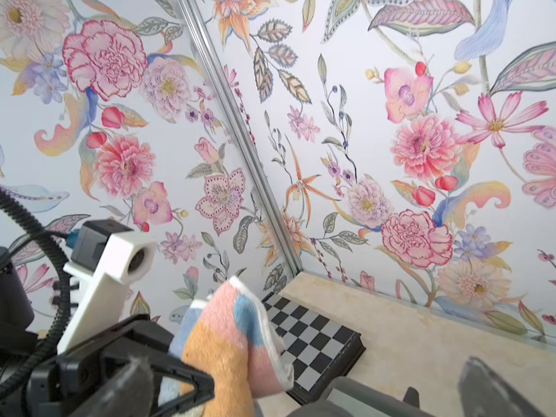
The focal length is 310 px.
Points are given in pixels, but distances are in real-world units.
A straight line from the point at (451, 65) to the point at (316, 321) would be 21.2 in long.
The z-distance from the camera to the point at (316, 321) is 27.9 in.
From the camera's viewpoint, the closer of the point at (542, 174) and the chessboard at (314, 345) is the point at (542, 174).
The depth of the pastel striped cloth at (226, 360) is 9.0 in.
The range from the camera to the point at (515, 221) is 17.8 in.
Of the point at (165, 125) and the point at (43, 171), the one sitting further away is the point at (165, 125).
